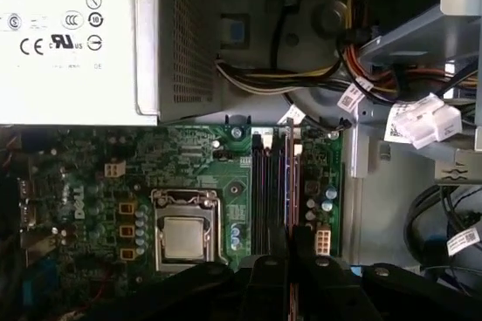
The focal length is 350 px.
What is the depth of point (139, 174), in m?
0.264
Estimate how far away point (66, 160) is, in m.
0.264
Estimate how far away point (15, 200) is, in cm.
21.3
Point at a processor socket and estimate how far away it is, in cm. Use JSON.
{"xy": [189, 220], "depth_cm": 26.2}
